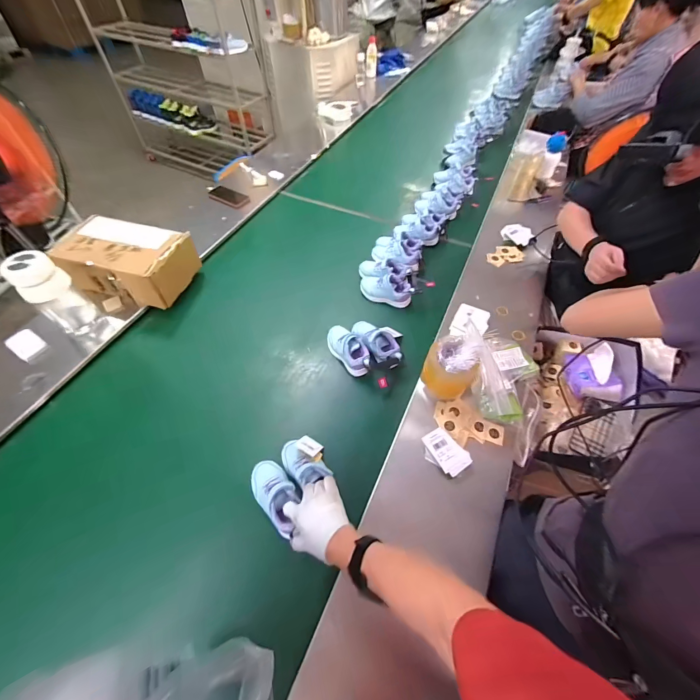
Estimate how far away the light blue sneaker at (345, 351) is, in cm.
82.7
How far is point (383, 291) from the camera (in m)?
0.922
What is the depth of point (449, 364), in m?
0.681
